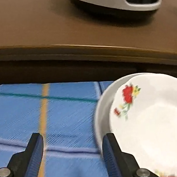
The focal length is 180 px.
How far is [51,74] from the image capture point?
301mm

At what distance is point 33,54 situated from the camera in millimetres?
271

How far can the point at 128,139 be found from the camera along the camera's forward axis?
0.201 metres

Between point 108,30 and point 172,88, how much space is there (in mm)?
148

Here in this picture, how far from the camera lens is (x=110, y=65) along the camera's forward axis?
30.2cm

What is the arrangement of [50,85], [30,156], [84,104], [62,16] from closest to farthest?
[30,156], [84,104], [50,85], [62,16]

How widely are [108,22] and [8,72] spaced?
20.9 cm

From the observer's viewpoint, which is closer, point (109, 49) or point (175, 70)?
point (109, 49)

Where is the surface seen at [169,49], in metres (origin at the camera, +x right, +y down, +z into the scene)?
(0.144, -0.069, 0.293)

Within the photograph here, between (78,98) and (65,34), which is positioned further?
(65,34)

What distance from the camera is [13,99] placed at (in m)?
0.237

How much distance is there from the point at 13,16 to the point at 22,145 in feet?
0.888

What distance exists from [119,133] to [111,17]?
251mm

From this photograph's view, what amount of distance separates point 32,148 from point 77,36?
0.743 feet

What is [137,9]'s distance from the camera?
0.298m

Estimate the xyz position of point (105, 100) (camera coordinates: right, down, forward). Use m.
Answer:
(0.023, 0.016, 0.248)

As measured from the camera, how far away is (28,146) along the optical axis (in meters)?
0.097

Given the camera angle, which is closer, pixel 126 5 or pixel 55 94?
pixel 55 94

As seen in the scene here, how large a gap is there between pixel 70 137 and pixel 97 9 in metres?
0.229

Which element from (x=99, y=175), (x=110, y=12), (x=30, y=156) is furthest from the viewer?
(x=110, y=12)

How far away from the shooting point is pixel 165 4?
1.612ft

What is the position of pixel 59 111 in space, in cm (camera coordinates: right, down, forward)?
(-3.7, 3.0, 23.3)

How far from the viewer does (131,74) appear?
0.949ft
